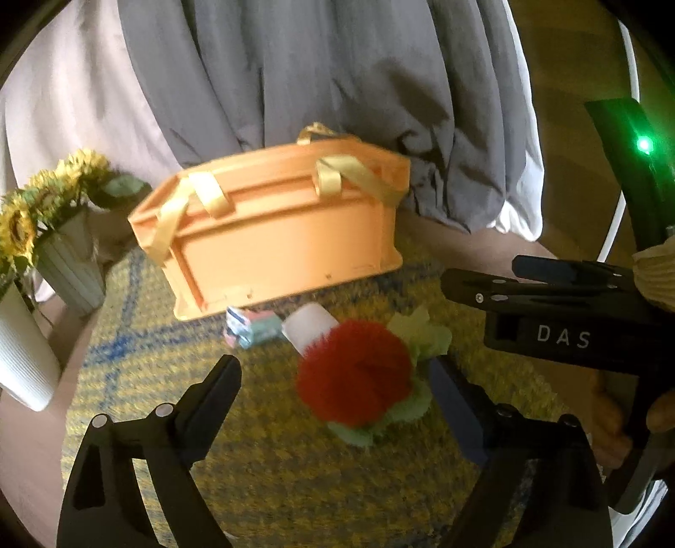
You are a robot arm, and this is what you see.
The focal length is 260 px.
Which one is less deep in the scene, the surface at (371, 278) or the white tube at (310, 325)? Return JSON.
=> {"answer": "white tube at (310, 325)"}
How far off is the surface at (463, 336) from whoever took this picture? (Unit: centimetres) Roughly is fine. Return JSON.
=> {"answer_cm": 24}
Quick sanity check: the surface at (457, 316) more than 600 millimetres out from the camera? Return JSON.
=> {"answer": false}
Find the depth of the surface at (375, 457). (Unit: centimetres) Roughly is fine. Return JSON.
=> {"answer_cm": 16}
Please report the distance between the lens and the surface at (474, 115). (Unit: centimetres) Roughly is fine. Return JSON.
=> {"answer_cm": 29}
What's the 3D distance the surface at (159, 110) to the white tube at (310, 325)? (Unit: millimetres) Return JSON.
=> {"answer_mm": 464}
